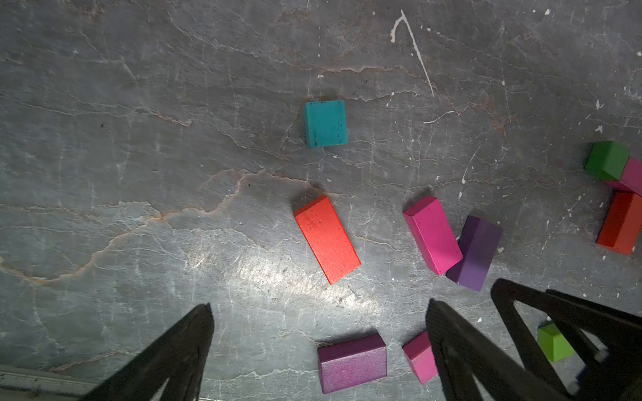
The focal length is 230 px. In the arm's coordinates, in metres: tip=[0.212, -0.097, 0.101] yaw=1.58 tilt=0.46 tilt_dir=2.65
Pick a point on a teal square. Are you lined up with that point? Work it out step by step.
Teal square: pixel (325, 123)
Going straight down, the gripper lands at: (294, 249)
Gap right in the picture ≈ 0.022 m
Gap up in the picture ≈ 0.093 m
Picture right, in the arm's axes = (cos(yaw), sin(yaw)) = (cos(1.58), sin(1.58)) = (-0.009, 1.000)
Picture up, in the arm's axes = (-sin(yaw), cos(yaw)) = (-1.000, -0.009)
Move = gap right × picture right + gap up × picture up = 0.022 × (-0.009, 1.000) + 0.093 × (-1.000, -0.009) = (-0.093, 0.021) m
New position = tip + move = (0.212, -0.097) + (-0.093, 0.021) = (0.119, -0.076) m
Length of the move = √((-0.093)² + 0.021²) = 0.095 m
Lined up (within 0.02 m)? 0.095 ≥ 0.02, so no
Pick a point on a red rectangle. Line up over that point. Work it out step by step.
Red rectangle: pixel (326, 239)
Going straight down, the gripper lands at: (294, 249)
Gap right in the picture ≈ 0.023 m
Gap up in the picture ≈ 0.011 m
Picture right, in the arm's axes = (cos(yaw), sin(yaw)) = (cos(1.58), sin(1.58)) = (-0.009, 1.000)
Picture up, in the arm's axes = (-sin(yaw), cos(yaw)) = (-1.000, -0.009)
Move = gap right × picture right + gap up × picture up = 0.023 × (-0.009, 1.000) + 0.011 × (-1.000, -0.009) = (-0.011, 0.023) m
New position = tip + move = (0.212, -0.097) + (-0.011, 0.023) = (0.201, -0.074) m
Length of the move = √((-0.011)² + 0.023²) = 0.025 m
Already lined up (within 0.02 m)? 0.025 ≥ 0.02, so no
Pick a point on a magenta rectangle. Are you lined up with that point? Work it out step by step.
Magenta rectangle: pixel (432, 234)
Going straight down, the gripper lands at: (294, 249)
Gap right in the picture ≈ 0.118 m
Gap up in the picture ≈ 0.009 m
Picture right, in the arm's axes = (cos(yaw), sin(yaw)) = (cos(1.58), sin(1.58)) = (-0.009, 1.000)
Picture up, in the arm's axes = (-sin(yaw), cos(yaw)) = (-1.000, -0.009)
Move = gap right × picture right + gap up × picture up = 0.118 × (-0.009, 1.000) + 0.009 × (-1.000, -0.009) = (-0.010, 0.118) m
New position = tip + move = (0.212, -0.097) + (-0.010, 0.118) = (0.202, 0.021) m
Length of the move = √((-0.010)² + 0.118²) = 0.118 m
Lined up (within 0.02 m)? 0.118 ≥ 0.02, so no
